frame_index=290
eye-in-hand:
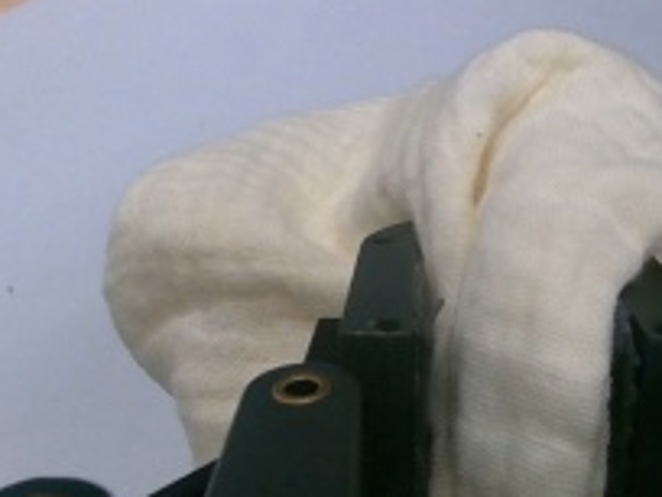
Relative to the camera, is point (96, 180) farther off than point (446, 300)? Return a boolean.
true
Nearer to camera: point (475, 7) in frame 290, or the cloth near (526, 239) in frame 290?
the cloth near (526, 239) in frame 290
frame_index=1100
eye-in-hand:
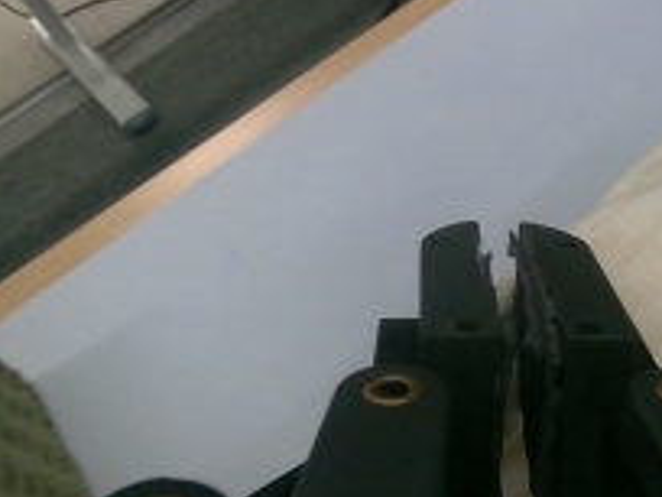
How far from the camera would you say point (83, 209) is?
approximately 1.397 m
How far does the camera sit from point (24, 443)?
approximately 0.263 m
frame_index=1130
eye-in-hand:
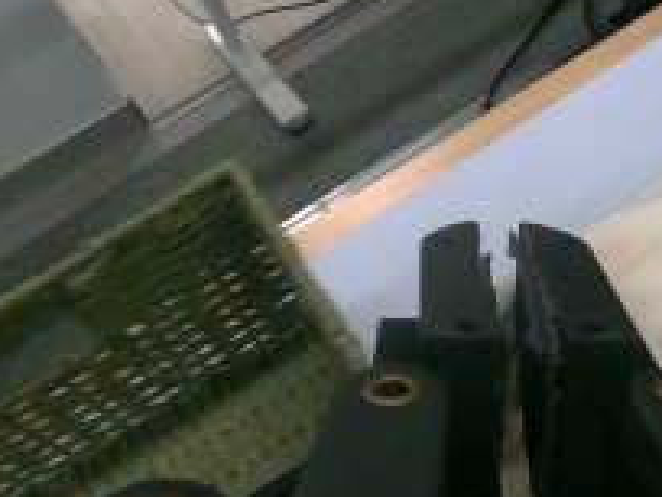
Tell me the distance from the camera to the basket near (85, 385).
approximately 0.347 m
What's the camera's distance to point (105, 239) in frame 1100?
approximately 0.389 m
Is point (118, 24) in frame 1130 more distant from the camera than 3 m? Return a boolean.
false
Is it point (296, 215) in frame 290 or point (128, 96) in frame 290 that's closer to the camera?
point (296, 215) in frame 290
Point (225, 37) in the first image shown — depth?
approximately 0.352 m
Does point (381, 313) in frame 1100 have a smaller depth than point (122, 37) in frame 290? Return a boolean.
true
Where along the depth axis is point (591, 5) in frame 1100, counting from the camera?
approximately 0.381 m
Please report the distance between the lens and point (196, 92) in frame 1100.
approximately 1.523 m
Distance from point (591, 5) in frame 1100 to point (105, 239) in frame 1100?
approximately 0.290 m
